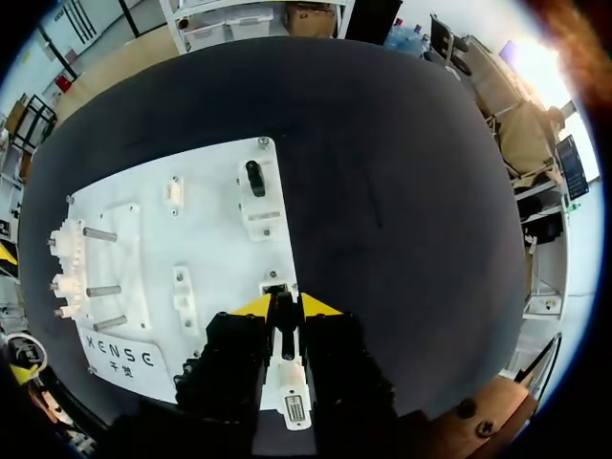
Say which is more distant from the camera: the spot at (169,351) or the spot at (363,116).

spot at (363,116)

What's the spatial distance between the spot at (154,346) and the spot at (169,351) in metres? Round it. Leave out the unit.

0.02

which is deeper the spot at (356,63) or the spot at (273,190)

spot at (356,63)

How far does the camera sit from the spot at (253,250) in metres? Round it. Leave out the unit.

0.15

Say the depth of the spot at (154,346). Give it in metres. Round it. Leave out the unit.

0.13

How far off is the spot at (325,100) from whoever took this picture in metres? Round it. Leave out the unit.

0.19

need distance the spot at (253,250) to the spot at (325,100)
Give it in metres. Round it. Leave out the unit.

0.17

